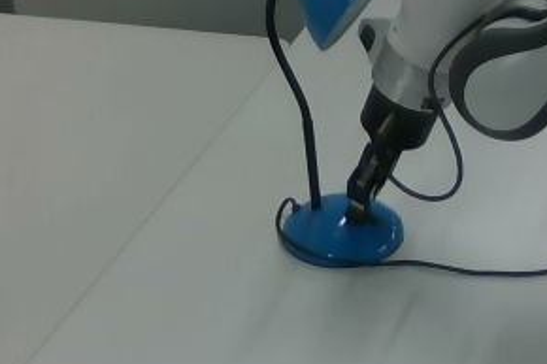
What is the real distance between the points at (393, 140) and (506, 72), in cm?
20.4
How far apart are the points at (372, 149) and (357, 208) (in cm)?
9.6
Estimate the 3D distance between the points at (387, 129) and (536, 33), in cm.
22.5
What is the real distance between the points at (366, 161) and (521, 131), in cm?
21.5
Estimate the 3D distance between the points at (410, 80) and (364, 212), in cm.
19.6
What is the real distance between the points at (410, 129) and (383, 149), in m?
0.04
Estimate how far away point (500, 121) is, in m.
0.99
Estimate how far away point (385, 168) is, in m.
1.20
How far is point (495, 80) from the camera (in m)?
0.97
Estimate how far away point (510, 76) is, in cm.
96.2
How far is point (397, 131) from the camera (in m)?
1.14
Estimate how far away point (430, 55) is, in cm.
107.5
